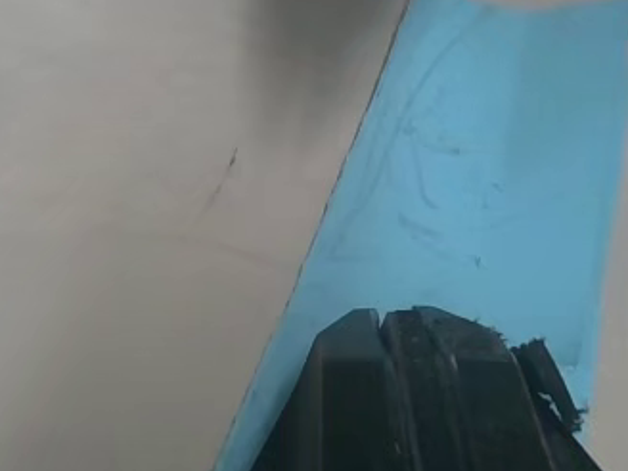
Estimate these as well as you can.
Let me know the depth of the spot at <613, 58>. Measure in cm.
13.5 cm
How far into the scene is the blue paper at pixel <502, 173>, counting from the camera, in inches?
4.7 in
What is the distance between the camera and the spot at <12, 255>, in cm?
10.9 cm
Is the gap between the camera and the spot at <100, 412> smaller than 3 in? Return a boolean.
false
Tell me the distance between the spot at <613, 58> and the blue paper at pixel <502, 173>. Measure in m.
0.037 m
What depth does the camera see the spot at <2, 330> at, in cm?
10.4 cm
